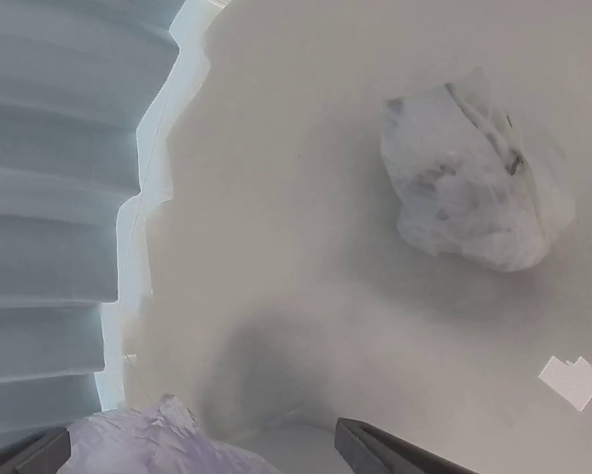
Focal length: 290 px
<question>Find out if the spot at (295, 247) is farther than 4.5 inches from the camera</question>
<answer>yes</answer>
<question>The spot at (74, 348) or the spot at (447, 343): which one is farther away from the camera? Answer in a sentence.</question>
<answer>Measured from the camera, the farther of the spot at (74, 348) and the spot at (447, 343) is the spot at (74, 348).</answer>
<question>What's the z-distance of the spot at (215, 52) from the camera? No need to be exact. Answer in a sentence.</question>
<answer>The spot at (215, 52) has a depth from the camera of 16 inches.</answer>
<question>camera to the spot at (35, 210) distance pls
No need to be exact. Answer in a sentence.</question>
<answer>The z-distance from the camera to the spot at (35, 210) is 15 inches.</answer>
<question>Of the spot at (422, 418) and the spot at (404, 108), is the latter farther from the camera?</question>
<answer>no</answer>
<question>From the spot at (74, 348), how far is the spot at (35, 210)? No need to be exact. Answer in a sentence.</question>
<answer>The spot at (35, 210) lies at a distance from the spot at (74, 348) of about 12 inches.</answer>
